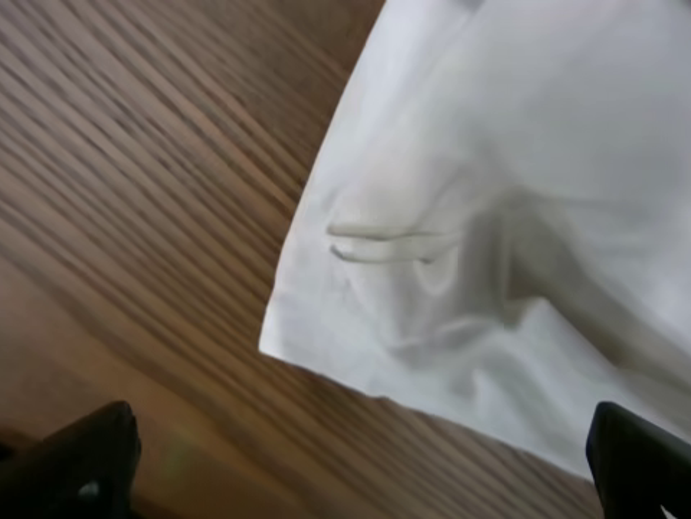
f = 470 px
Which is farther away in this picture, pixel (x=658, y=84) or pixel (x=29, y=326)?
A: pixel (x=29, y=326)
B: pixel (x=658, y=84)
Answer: A
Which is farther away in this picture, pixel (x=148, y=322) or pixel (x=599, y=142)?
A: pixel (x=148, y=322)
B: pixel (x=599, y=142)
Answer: A
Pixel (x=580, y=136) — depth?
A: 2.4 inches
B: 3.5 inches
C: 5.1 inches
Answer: C
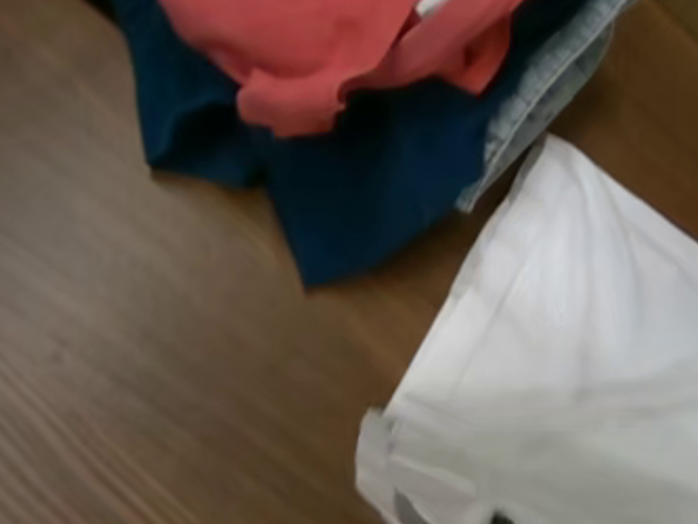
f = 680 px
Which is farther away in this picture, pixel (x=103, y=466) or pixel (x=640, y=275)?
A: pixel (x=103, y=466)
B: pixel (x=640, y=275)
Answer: B
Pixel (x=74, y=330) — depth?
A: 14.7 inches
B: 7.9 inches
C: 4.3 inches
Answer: A
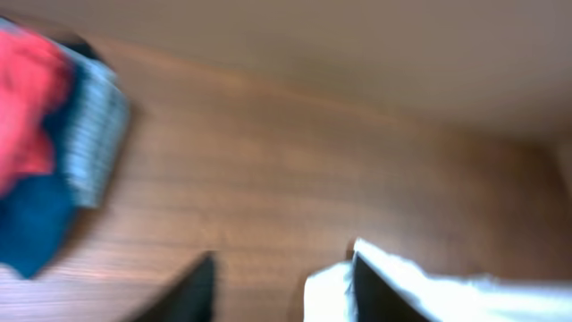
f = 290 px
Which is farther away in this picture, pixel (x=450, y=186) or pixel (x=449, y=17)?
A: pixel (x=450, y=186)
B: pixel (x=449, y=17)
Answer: A
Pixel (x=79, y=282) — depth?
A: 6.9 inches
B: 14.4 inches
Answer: B
